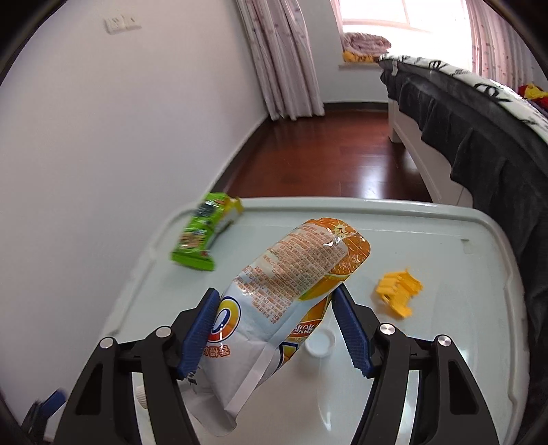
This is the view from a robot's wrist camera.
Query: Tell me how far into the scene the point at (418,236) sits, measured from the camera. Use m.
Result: 0.245m
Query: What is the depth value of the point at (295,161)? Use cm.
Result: 115.0cm
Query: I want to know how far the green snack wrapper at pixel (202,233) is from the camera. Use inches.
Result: 11.5in
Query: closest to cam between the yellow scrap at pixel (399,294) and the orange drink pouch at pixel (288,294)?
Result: the orange drink pouch
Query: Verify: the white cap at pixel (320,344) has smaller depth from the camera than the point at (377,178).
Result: yes
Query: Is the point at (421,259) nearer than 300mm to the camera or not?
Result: yes
